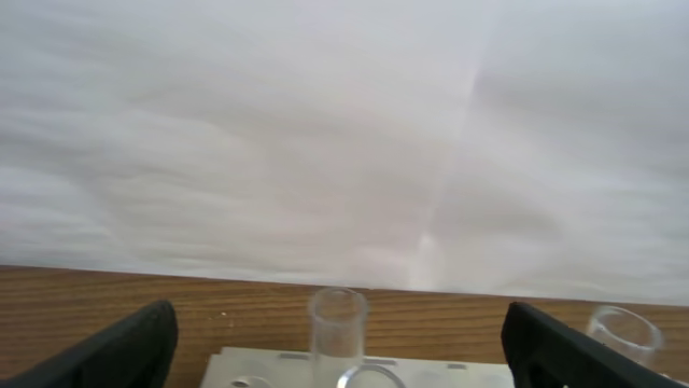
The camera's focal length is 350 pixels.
To be level with the test tube near (334, 349), the gripper must still advance 1.0 in.
Measured left/right from the fingertips, the test tube near (334, 349) sits 0.1 in left.
